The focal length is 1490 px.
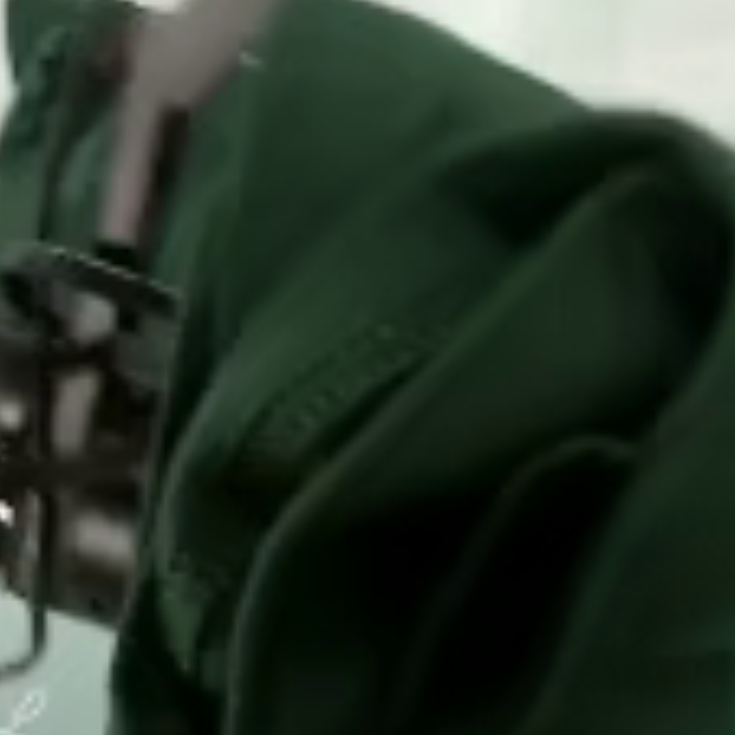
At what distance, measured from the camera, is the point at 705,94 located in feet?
1.48

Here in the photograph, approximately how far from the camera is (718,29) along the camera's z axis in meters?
0.45

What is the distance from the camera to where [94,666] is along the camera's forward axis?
0.56 metres

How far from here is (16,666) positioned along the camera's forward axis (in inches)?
22.99

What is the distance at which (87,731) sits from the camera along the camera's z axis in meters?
0.55

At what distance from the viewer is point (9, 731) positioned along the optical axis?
580 mm

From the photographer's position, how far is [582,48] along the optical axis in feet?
1.57
